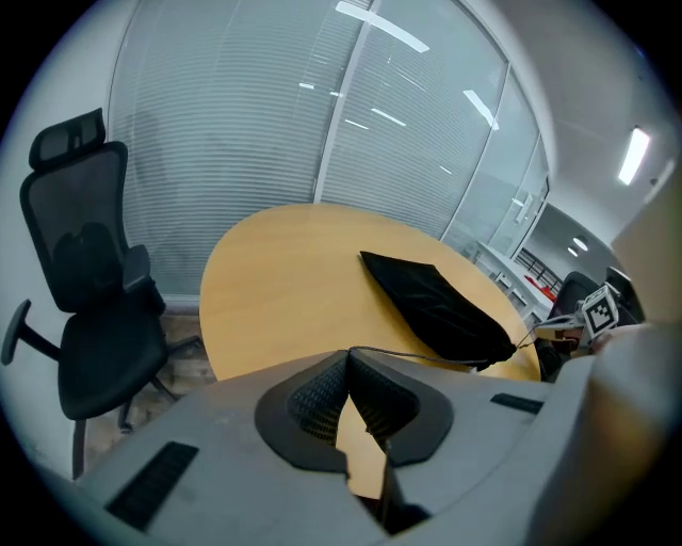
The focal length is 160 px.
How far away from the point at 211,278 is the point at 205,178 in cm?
63.6

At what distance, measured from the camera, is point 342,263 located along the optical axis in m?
0.348

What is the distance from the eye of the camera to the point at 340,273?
0.318 meters

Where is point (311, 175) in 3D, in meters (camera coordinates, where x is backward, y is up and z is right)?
(-0.675, 0.445, -0.153)

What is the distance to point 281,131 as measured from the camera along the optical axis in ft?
1.679

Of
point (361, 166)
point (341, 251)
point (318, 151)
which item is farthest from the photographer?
point (361, 166)

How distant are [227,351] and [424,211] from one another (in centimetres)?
123.4

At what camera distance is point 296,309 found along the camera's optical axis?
0.722 feet

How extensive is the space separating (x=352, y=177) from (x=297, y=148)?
293 mm

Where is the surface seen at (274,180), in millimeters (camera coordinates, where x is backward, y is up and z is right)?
(-633, 406, -315)

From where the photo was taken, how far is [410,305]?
0.918 ft

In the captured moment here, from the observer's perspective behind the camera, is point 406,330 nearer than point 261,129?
Yes

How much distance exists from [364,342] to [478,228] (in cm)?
190.6

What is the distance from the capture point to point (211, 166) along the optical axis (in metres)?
0.490

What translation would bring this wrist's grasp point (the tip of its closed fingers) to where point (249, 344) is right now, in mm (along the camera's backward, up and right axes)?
(-49, -31, -116)

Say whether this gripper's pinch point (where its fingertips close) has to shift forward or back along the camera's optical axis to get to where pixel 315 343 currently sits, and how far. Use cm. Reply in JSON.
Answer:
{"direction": "forward", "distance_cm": 7.6}

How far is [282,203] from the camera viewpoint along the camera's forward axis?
0.710 meters

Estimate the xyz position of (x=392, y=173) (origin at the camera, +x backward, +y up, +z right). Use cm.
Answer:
(-78.5, 53.8, 26.2)

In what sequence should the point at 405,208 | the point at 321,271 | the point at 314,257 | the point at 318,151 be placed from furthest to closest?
the point at 405,208 → the point at 318,151 → the point at 314,257 → the point at 321,271

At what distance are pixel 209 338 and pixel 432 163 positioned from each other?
47.32 inches

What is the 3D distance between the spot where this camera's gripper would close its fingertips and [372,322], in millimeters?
135

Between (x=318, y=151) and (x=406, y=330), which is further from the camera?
(x=318, y=151)

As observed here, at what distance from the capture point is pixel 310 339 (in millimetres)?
189

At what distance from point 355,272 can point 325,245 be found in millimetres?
113

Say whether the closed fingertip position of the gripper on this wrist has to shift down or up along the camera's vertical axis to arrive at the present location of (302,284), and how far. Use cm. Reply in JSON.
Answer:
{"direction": "up", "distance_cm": 3.2}

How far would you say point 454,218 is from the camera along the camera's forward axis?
1158 mm

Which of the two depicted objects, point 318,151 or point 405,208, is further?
point 405,208
